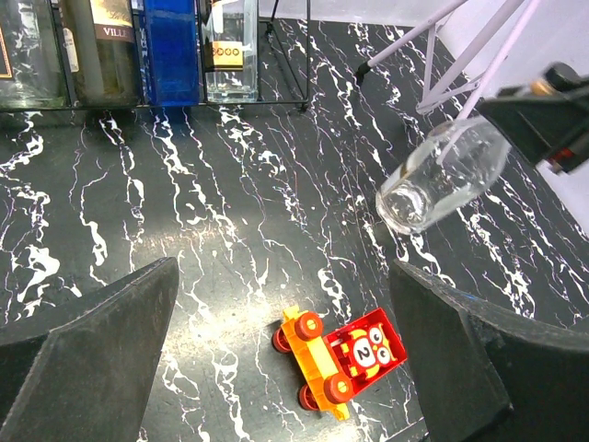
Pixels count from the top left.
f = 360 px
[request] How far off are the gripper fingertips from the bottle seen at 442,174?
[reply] 32.8 centimetres
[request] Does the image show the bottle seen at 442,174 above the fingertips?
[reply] yes
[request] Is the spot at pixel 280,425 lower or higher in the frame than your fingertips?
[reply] lower
